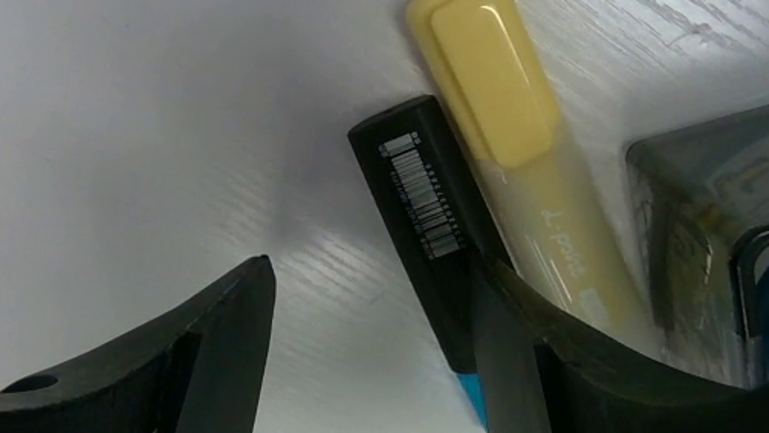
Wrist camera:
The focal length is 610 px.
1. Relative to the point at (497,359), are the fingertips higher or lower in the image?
higher
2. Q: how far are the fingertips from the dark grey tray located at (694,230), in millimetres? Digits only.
73
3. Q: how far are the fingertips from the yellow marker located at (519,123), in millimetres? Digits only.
50
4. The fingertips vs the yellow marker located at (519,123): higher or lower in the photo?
lower
